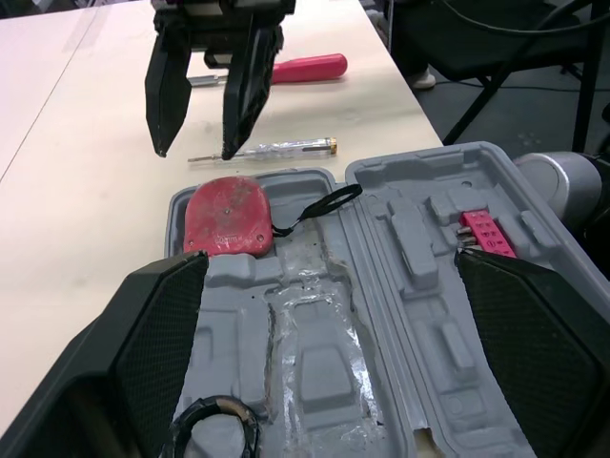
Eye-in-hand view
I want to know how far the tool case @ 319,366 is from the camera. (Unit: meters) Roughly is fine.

About 0.20 meters.

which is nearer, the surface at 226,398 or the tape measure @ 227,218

Pretty sure it's the surface at 226,398.

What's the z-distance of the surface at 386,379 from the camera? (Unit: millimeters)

Close to 191 millimeters.

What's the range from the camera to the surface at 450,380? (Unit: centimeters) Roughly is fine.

Looks like 18 centimeters.

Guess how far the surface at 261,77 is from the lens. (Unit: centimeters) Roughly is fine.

It's roughly 20 centimeters from the lens.

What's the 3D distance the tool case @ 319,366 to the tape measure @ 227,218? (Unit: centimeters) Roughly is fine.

Looks like 12 centimeters.

